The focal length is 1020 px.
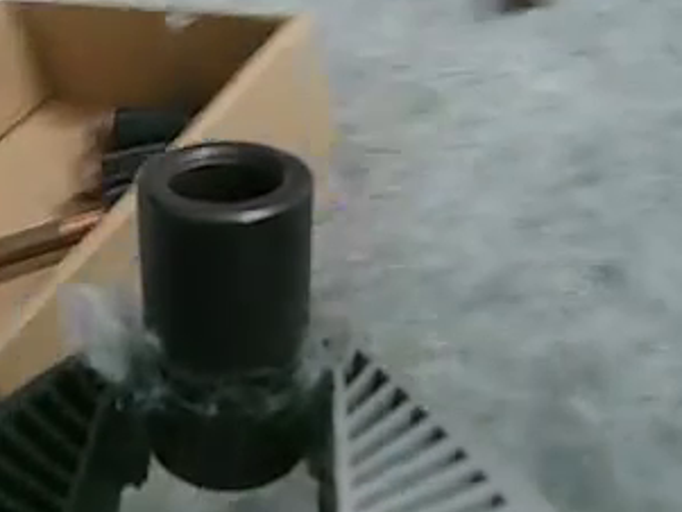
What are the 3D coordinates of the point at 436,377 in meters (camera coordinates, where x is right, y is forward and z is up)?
(0.023, 0.259, -0.030)

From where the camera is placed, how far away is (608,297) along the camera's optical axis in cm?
26.6

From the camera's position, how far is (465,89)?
34.6 cm

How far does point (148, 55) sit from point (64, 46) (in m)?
0.046

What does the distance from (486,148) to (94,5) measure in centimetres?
15.3

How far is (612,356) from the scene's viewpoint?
0.253m

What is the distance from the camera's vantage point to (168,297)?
0.113 m

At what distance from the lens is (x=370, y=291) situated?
0.939ft

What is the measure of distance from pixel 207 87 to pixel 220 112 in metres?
0.074

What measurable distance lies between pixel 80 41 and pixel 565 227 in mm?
200

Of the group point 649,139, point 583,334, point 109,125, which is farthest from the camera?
point 109,125

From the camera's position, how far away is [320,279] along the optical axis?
29.5cm

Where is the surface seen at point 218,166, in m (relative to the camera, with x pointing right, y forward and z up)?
(-0.014, 0.119, 0.010)

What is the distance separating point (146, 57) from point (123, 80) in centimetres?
2.1

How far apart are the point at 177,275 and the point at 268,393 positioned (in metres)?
0.017

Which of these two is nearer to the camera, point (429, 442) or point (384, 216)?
point (429, 442)

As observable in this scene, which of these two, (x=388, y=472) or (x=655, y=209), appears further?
(x=655, y=209)

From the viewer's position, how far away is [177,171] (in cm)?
11.5

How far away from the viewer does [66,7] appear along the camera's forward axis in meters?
0.373

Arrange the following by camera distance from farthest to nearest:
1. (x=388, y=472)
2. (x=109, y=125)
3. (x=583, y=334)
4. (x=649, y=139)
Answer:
(x=109, y=125), (x=649, y=139), (x=583, y=334), (x=388, y=472)

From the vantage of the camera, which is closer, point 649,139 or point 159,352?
point 159,352

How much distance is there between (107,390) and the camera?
118mm

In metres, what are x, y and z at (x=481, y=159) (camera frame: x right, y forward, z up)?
(0.042, 0.316, 0.029)
